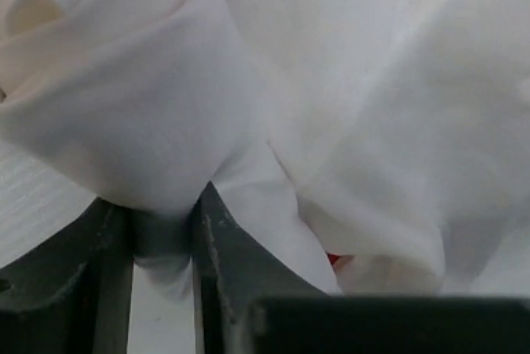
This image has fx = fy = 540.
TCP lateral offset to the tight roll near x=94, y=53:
Left 0.6 inches
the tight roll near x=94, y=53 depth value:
4.8 inches
